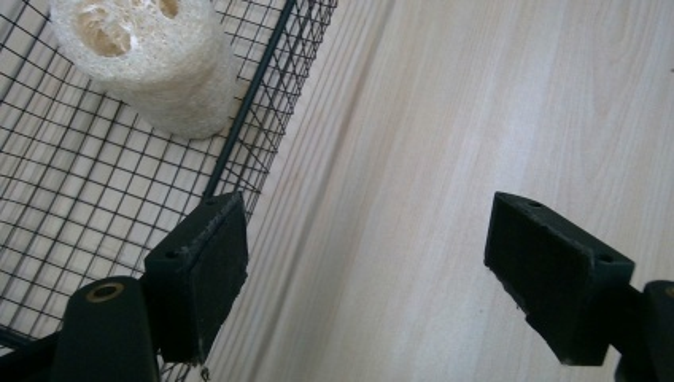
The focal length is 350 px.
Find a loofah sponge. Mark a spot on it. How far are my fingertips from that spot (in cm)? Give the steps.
Where the fingertips would meet: at (366, 214), depth ≈ 11.4 cm
Loofah sponge: at (148, 45), depth ≈ 14.0 cm
Ahead = object depth - fingertip depth = 14.0 - 11.4 = 2.6 cm
Right of the fingertips ≈ -8.7 cm
Down from the fingertips ≈ -6.7 cm
Total distance = √(ahead² + right² + down²) = √(2.6² + (-8.7)² + (-6.7)²) = 11.3 cm
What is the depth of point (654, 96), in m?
0.217
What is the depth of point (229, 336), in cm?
19.4
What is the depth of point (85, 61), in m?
0.138
